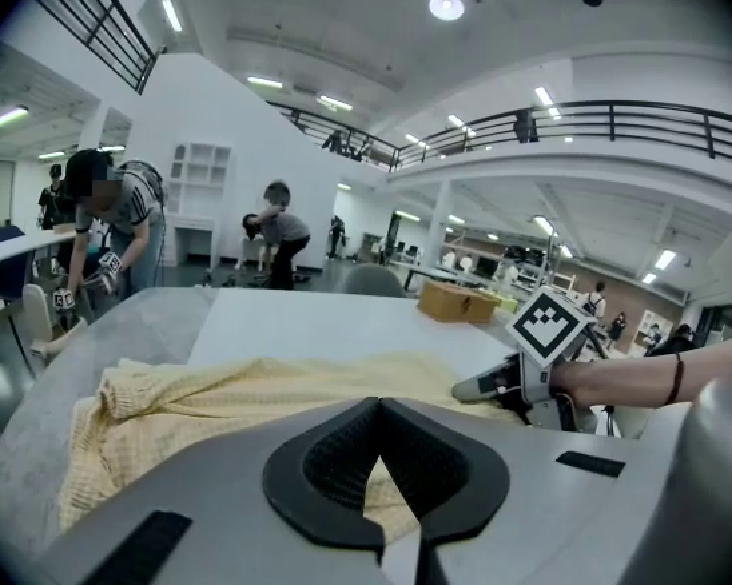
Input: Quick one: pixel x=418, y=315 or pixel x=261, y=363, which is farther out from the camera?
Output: Pixel x=418, y=315
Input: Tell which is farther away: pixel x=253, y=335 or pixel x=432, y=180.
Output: Pixel x=432, y=180
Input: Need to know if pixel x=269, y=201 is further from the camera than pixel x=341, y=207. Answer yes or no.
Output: No
